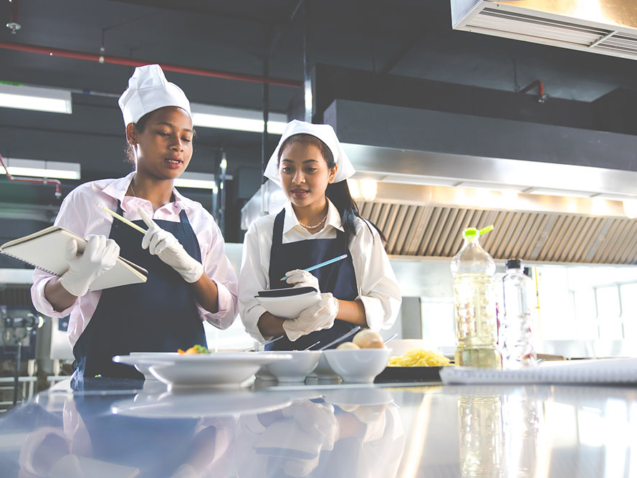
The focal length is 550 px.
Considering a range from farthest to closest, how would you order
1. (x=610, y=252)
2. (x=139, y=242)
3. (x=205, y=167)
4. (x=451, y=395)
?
(x=205, y=167) → (x=610, y=252) → (x=139, y=242) → (x=451, y=395)

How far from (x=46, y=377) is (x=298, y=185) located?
773 centimetres

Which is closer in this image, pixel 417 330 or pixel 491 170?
pixel 491 170

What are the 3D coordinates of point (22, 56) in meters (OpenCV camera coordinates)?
(-2.59, -1.60, 4.90)

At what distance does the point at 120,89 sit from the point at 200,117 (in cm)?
130

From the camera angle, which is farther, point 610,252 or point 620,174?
point 610,252

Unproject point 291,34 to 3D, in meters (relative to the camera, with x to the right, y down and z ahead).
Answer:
(-0.22, -1.63, 4.41)

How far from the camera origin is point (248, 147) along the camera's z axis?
710cm

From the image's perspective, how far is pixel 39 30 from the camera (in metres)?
4.47

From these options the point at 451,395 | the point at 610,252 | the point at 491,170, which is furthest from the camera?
the point at 610,252

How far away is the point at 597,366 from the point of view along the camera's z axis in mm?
780

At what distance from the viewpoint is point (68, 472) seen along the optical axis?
0.36 metres

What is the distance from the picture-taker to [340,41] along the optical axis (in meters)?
4.54

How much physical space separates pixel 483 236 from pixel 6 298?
757 cm

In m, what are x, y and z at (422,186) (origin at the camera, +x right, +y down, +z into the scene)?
(0.71, -0.36, 3.77)

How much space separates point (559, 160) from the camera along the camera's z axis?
3.20 metres

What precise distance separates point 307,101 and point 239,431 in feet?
9.29

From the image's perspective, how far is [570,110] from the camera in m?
4.15

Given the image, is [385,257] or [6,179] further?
[6,179]

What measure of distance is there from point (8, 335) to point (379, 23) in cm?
721

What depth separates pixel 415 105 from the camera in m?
3.67

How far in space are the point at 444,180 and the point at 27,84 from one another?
3218 mm

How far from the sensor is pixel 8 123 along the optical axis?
21.2ft
